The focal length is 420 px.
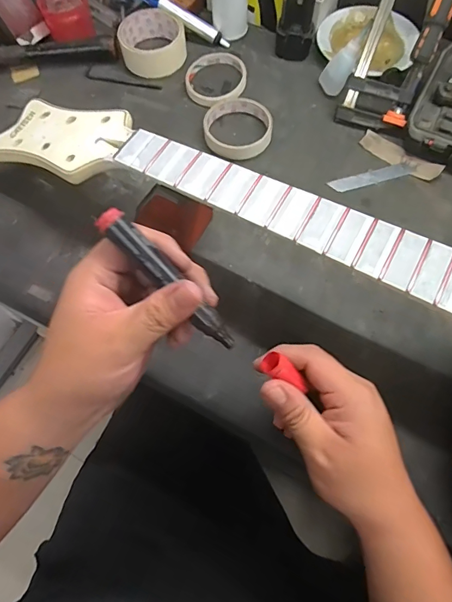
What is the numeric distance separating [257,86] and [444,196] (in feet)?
0.899

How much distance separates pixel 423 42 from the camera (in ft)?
1.523

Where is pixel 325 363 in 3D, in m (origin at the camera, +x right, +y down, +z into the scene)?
(0.074, 0.047, 0.310)

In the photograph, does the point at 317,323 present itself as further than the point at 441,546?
Yes

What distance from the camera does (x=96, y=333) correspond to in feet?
0.835

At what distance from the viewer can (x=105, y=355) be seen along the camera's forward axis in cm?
25.2

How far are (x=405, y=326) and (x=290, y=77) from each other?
0.369 m

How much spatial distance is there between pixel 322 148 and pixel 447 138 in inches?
5.47

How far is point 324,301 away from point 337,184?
14.8 centimetres

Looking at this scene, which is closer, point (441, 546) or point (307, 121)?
point (441, 546)

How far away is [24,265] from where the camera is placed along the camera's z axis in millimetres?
461

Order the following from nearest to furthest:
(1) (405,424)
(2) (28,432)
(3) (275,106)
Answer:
(2) (28,432) → (1) (405,424) → (3) (275,106)

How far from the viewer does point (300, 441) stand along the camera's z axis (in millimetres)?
297

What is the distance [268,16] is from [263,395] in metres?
0.560

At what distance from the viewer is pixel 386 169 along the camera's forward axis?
0.490m

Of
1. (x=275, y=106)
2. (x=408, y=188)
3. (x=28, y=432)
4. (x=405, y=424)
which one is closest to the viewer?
(x=28, y=432)

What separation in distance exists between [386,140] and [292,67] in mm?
175

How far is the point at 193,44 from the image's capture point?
58.6cm

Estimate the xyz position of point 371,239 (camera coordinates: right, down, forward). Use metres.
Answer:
(0.114, -0.048, 0.326)

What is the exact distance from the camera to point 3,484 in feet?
0.940

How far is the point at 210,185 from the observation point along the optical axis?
0.354m

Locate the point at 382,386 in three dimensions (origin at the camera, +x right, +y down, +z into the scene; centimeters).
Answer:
(15.1, 8.3, 40.5)

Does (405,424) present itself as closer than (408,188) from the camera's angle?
Yes
